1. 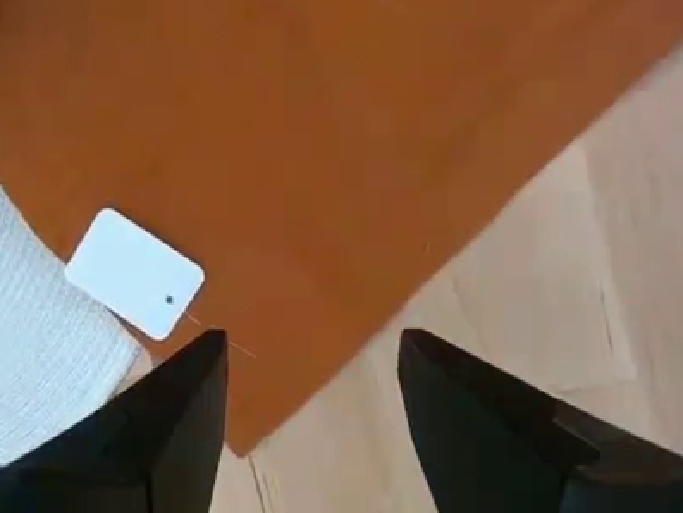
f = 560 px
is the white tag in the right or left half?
left

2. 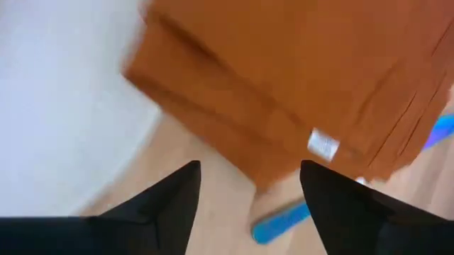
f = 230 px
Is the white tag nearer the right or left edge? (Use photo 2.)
right

